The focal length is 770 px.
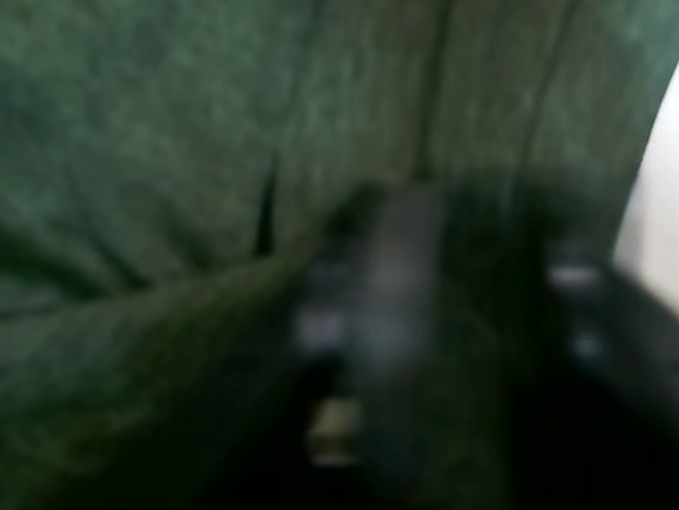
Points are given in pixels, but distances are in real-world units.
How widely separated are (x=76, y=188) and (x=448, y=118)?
0.163 ft

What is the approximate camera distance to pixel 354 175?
0.106 meters

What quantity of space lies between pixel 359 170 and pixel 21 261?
0.047 meters

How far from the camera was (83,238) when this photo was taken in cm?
11.1

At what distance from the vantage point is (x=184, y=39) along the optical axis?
10.2 cm

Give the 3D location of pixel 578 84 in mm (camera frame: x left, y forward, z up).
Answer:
(-32, 101, 23)

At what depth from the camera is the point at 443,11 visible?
0.100m

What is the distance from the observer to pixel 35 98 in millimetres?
104

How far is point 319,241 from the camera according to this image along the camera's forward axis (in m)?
0.107

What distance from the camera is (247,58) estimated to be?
10.2 centimetres

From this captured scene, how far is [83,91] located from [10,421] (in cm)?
4.8

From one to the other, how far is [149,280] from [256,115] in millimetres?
27

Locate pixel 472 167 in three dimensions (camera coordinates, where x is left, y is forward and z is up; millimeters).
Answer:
(-18, 101, 12)

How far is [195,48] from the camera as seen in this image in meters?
0.102

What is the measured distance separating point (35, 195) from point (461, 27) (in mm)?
60

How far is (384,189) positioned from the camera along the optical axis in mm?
104

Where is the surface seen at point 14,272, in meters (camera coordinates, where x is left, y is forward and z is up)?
(0.043, 0.111, -0.003)
